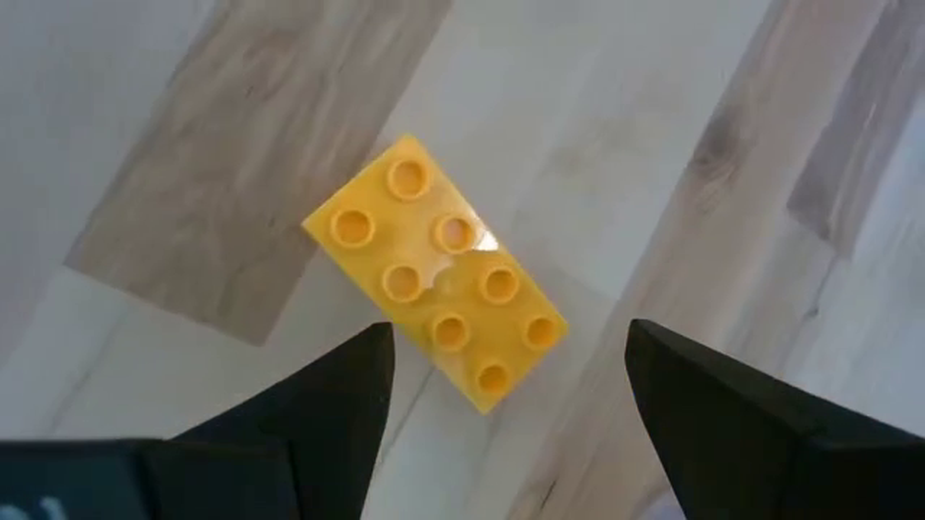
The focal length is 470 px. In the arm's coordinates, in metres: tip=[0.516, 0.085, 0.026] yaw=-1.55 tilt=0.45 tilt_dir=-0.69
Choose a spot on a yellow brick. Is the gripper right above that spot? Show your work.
Yellow brick: pixel (435, 293)
Spot straight below the gripper: (507, 338)
Gap right in the picture ≈ -0.018 m
Gap up in the picture ≈ 0.011 m
Picture right, in the arm's axes = (cos(yaw), sin(yaw)) = (cos(-1.55), sin(-1.55)) = (0.021, -1.000)
Picture up, in the arm's axes = (-sin(yaw), cos(yaw)) = (1.000, 0.021)
Move = gap right · picture right + gap up · picture up = -0.018 · (0.021, -1.000) + 0.011 · (1.000, 0.021) = (0.011, 0.018) m
Target = tip + move = (0.516, 0.085) + (0.011, 0.018) = (0.527, 0.103) m
Length of the move = √(0.011² + 0.018²) = 0.021 m
Lined up (within 0.02 m)? 0.021 ≥ 0.02, so no
